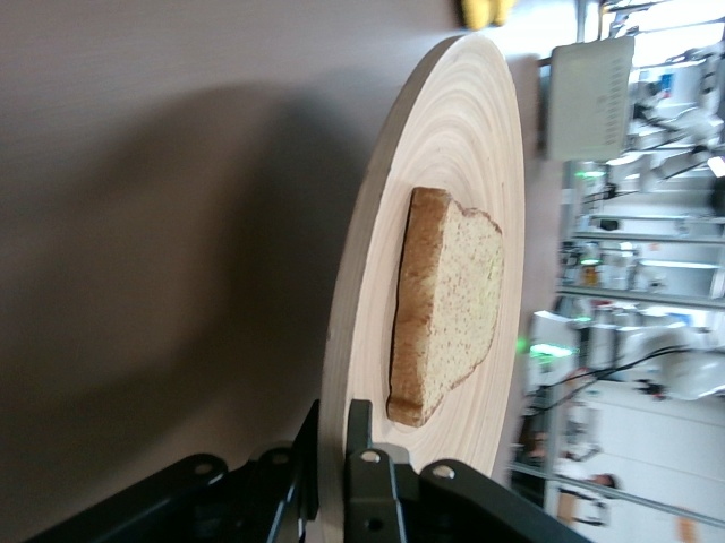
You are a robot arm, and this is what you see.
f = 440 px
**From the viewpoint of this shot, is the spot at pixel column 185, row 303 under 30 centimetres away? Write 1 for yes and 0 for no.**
1

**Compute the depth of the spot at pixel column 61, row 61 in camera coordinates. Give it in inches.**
5.2 inches.

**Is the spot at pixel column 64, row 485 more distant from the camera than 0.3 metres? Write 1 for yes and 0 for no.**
0

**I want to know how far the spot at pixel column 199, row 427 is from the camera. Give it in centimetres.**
18.9 centimetres.

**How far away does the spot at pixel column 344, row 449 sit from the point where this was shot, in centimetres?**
12.9 centimetres.

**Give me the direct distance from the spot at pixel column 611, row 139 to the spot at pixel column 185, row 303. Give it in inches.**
38.2 inches.

